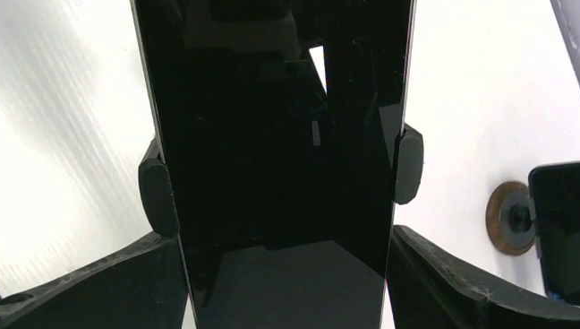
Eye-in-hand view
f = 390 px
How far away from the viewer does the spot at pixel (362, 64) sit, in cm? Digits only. 10.4
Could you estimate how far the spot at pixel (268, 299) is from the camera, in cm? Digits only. 13.3
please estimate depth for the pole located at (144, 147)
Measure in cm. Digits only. Not visible.
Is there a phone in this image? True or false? True.
